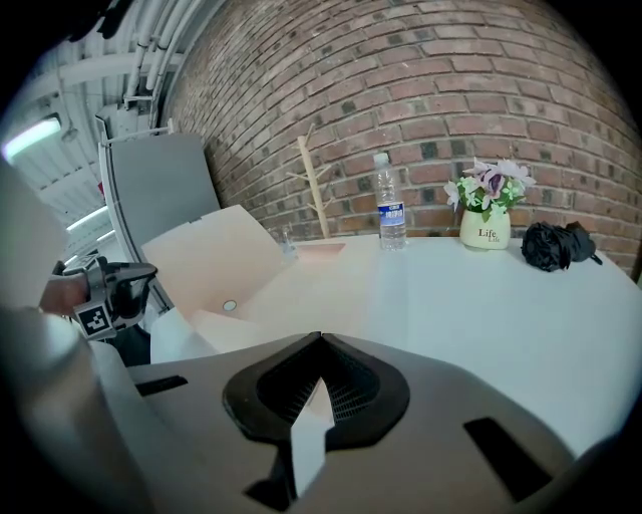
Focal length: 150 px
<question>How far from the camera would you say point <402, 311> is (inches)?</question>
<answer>About 7.6 in</answer>
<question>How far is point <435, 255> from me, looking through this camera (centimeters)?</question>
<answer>About 28.6 cm</answer>
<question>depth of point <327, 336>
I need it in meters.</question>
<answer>About 0.102 m</answer>
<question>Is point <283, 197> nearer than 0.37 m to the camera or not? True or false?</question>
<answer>False</answer>
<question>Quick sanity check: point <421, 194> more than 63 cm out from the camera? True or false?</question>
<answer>False</answer>
